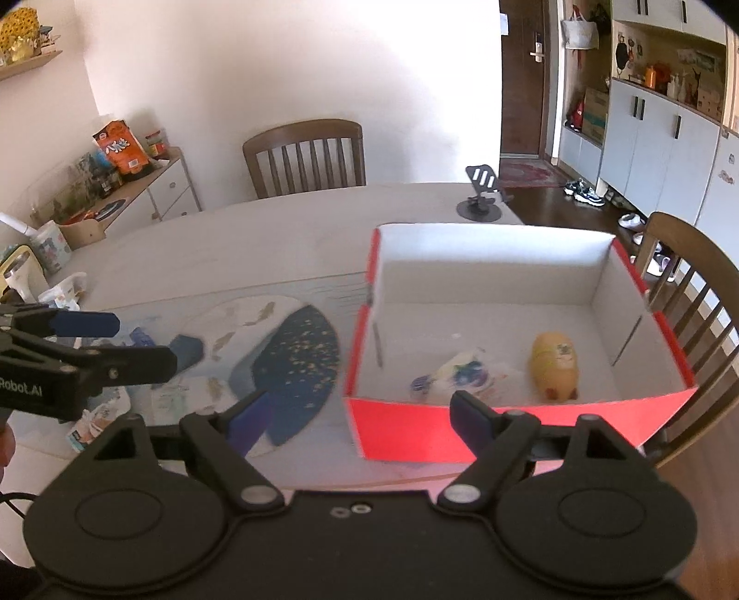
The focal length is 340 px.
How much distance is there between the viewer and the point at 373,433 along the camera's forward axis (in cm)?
24.1

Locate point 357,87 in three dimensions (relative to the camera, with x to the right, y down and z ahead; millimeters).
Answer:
(-16, -827, 1044)

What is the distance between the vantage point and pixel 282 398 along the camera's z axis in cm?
34.5

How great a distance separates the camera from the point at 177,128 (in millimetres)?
1080

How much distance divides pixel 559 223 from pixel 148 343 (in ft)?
7.288

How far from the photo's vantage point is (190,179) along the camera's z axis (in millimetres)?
1246

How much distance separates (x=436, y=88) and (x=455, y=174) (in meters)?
0.370

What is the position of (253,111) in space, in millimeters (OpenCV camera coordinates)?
(-406, -770, 1081)

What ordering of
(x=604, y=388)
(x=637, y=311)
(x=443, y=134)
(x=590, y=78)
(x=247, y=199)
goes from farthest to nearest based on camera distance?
(x=590, y=78) → (x=247, y=199) → (x=443, y=134) → (x=604, y=388) → (x=637, y=311)

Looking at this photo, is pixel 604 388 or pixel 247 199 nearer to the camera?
pixel 604 388

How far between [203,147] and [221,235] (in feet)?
2.767

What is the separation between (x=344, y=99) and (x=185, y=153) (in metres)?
0.676

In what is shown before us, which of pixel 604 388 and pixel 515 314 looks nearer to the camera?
pixel 604 388

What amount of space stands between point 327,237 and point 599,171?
2479 mm

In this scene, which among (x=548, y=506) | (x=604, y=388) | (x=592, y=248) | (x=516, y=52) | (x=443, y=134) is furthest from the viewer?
(x=516, y=52)

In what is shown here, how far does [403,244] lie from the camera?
363mm

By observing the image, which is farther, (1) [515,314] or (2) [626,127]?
(2) [626,127]

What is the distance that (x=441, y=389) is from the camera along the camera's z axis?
0.278 meters

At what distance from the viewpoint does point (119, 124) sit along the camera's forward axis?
0.820m

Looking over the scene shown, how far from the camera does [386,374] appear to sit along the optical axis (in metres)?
0.349

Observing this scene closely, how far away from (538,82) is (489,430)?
325.6 centimetres

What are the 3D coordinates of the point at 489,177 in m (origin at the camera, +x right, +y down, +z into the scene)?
(0.216, -0.235, 0.522)

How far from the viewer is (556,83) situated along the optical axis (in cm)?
201.8
